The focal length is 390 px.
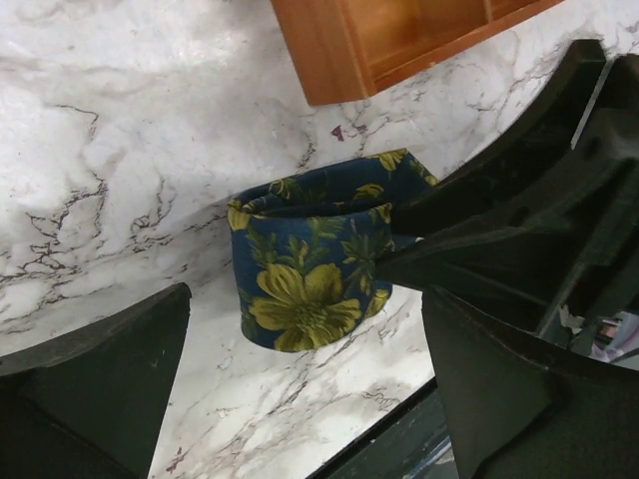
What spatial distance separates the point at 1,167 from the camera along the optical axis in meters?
0.144

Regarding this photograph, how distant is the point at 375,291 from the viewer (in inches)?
7.83

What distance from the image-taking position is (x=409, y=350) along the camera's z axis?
293 mm

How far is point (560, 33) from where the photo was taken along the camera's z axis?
12.09 inches

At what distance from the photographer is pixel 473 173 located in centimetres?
18.4

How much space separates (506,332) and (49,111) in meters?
0.175

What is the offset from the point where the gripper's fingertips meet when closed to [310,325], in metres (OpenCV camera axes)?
(0.001, 0.014, 0.011)

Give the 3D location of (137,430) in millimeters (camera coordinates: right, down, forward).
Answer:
(-51, 52, 107)

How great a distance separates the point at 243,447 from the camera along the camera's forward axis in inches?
9.11

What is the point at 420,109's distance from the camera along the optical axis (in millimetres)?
247

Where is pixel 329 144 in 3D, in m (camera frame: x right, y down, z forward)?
(0.004, -0.056, 0.218)

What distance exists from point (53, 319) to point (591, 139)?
0.699 feet

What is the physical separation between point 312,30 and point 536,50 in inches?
8.54

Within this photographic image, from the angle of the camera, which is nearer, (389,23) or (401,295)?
(389,23)

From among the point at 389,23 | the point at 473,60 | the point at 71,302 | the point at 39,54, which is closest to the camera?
the point at 39,54

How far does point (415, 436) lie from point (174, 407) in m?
0.209

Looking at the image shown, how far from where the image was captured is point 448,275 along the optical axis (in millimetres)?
185

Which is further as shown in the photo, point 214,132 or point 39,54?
point 214,132

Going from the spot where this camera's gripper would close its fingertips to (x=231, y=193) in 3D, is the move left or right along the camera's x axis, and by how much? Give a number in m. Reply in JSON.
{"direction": "left", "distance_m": 0.039}

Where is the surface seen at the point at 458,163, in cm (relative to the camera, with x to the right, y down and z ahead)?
(9.6, -5.8, 27.6)

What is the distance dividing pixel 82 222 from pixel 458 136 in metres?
0.233

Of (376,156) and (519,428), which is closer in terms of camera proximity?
(519,428)

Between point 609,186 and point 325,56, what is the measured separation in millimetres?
120

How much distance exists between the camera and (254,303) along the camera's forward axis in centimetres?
15.9

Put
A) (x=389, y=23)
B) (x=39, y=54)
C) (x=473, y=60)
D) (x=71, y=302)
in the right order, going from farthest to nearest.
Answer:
(x=473, y=60)
(x=389, y=23)
(x=71, y=302)
(x=39, y=54)

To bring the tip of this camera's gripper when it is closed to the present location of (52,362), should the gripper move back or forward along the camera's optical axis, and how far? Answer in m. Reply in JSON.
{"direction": "back", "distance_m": 0.072}

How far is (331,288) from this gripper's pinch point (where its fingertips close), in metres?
0.015
